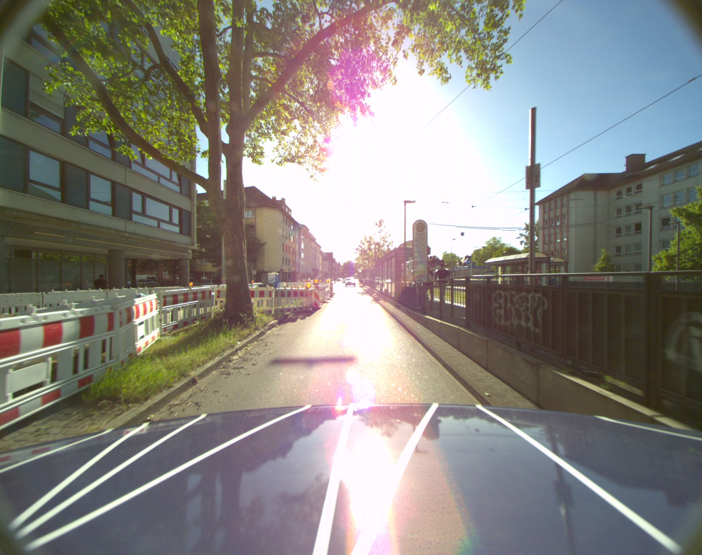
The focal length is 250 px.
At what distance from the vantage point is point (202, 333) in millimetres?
5920

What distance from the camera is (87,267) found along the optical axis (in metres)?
13.7

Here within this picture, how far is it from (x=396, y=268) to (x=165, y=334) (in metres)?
9.59

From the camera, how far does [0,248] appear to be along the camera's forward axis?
8435 millimetres

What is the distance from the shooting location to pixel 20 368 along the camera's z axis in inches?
94.0

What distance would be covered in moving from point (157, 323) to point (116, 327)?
2.02 metres

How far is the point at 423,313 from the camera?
737 centimetres

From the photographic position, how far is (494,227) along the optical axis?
76.6ft

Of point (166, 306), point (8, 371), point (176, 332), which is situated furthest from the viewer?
point (176, 332)

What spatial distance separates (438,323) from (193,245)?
1865 cm

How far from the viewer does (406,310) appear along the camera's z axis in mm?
9376

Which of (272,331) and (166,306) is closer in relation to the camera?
(166,306)

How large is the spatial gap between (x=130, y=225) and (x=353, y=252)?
27760 millimetres

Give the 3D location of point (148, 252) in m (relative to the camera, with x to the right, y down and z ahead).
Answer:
(-11.96, -1.60, 14.47)

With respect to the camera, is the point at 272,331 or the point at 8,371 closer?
the point at 8,371

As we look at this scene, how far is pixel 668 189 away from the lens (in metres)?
35.5

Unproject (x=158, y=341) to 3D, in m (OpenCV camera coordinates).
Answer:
(-4.28, 1.35, 5.43)

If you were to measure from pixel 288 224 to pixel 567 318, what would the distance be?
51779 millimetres

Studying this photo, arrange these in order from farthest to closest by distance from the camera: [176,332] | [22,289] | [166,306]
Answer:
1. [22,289]
2. [176,332]
3. [166,306]

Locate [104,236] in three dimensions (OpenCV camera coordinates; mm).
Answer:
(-12002, -2128, 11921)

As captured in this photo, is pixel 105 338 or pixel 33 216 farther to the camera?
pixel 33 216

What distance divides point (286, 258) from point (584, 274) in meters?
54.8

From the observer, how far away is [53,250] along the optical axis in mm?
11787
